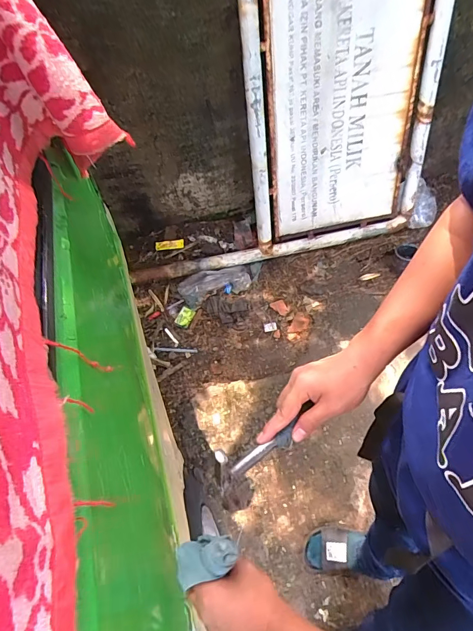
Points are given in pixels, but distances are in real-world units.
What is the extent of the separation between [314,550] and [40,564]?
0.988m

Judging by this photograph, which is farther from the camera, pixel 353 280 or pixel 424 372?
pixel 353 280

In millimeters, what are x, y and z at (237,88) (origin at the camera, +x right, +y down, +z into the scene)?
(4, -789, 1336)

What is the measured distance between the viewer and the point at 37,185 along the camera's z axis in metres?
0.523

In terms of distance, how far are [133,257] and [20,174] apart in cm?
118.0

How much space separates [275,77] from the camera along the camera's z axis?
1.210 m

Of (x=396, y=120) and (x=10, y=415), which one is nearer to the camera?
(x=10, y=415)

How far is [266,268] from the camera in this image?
160.3 centimetres

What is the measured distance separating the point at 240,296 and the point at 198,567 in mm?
1190

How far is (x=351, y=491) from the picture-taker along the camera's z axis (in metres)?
1.167

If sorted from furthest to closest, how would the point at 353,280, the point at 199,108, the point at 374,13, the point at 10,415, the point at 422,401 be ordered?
the point at 353,280 > the point at 199,108 > the point at 374,13 > the point at 422,401 > the point at 10,415

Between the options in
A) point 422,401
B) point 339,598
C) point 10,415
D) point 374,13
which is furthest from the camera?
point 374,13

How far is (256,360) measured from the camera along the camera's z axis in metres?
1.423

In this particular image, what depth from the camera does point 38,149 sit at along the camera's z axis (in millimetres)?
541

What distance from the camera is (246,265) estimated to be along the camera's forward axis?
159.2 cm

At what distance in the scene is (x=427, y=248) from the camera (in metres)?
0.429

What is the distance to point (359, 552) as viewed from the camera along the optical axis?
1.025 metres

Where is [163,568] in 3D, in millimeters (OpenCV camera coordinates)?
(-180, 628, 956)

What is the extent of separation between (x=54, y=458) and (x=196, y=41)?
4.125ft

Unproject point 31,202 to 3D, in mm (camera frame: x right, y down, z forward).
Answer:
(-253, -139, 474)

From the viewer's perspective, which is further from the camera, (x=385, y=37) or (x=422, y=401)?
(x=385, y=37)

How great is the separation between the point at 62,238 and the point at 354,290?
1.208 meters

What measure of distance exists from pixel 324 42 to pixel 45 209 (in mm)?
1088
